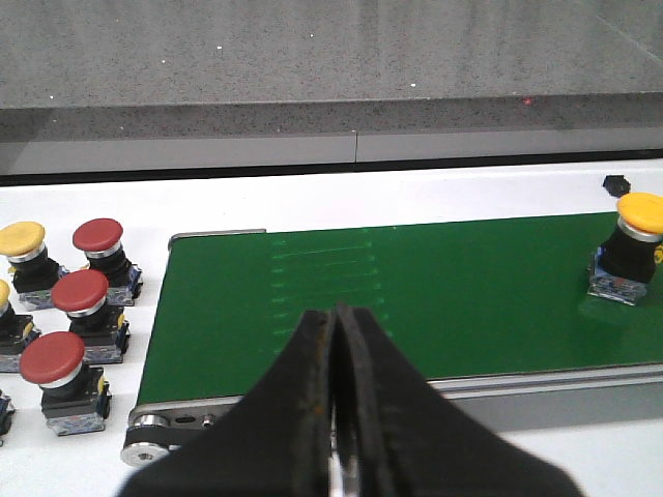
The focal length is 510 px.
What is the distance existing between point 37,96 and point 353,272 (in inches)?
15.82

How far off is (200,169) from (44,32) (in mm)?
312

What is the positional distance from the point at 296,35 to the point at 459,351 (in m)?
0.501

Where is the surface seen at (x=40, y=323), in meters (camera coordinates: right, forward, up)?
(-0.247, 0.435, -0.083)

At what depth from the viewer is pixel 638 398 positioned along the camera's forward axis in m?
0.375

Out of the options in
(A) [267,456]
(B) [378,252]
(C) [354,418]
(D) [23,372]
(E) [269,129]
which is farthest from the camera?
(E) [269,129]

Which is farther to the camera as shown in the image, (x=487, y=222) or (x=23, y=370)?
(x=487, y=222)

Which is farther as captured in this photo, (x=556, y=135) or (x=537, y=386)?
(x=556, y=135)

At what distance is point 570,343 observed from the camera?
0.339 meters

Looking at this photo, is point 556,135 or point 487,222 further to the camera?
point 556,135

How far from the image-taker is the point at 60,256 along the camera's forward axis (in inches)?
19.55

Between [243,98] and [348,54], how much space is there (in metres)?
0.167

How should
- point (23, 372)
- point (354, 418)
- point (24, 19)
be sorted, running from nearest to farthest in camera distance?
point (354, 418)
point (23, 372)
point (24, 19)

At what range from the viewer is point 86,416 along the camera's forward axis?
0.350 m

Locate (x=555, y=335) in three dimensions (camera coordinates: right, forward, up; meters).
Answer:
(0.150, 0.343, -0.074)

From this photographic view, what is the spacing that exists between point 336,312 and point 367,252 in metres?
0.288

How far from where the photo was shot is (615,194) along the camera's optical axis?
564 mm

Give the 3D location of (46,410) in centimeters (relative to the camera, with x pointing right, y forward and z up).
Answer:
(-19.0, 33.9, -12.3)

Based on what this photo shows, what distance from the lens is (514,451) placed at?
0.208 feet

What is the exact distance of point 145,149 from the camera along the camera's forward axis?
1.882ft

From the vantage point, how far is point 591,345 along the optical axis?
337 mm

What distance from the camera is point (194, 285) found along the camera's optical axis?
1.235 feet

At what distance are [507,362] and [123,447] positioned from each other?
235mm
